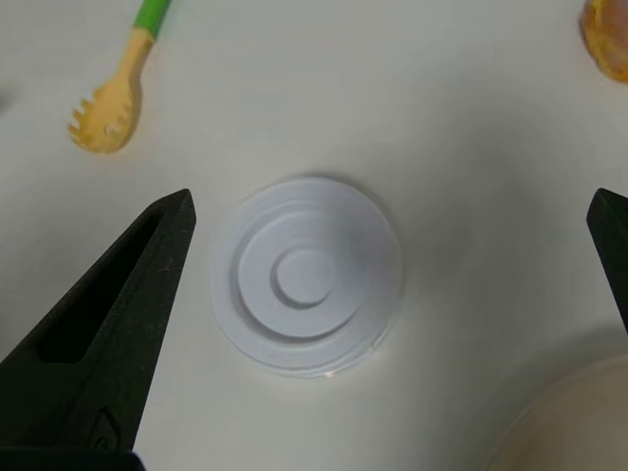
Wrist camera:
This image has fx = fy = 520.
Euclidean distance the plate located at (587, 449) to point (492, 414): 4.9 cm
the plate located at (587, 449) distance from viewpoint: 25.1 cm
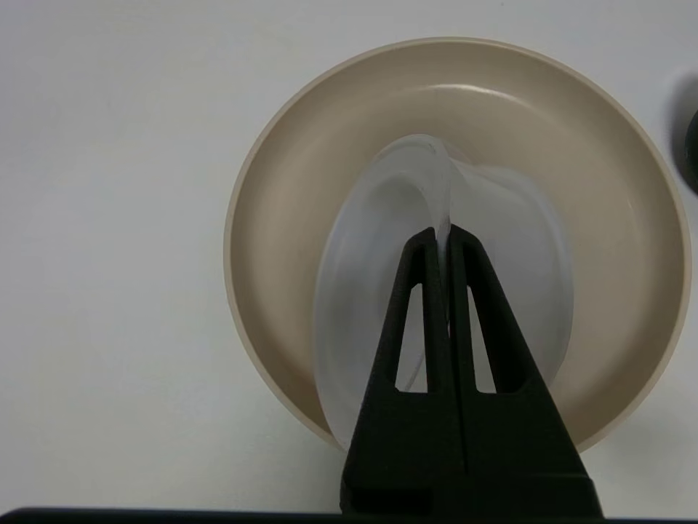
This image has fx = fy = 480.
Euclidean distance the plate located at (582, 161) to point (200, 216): 21.8 cm
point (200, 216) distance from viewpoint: 27.3 cm
